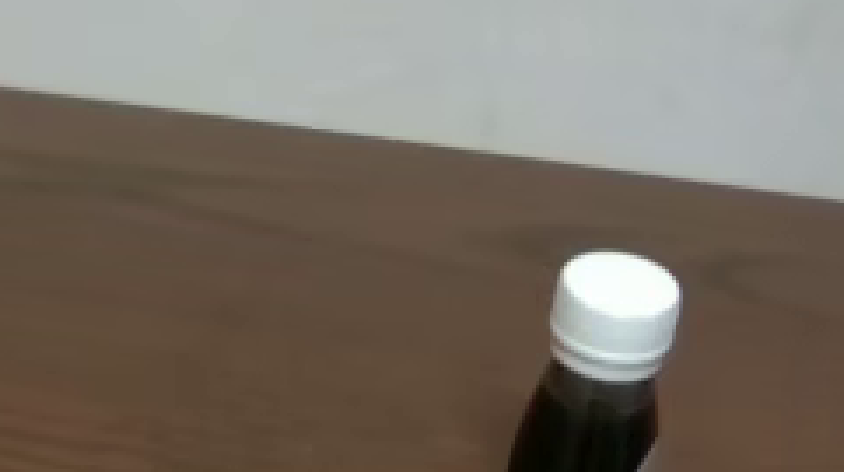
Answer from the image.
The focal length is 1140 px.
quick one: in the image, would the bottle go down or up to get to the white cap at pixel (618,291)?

up

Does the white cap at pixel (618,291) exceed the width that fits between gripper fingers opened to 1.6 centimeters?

Yes.

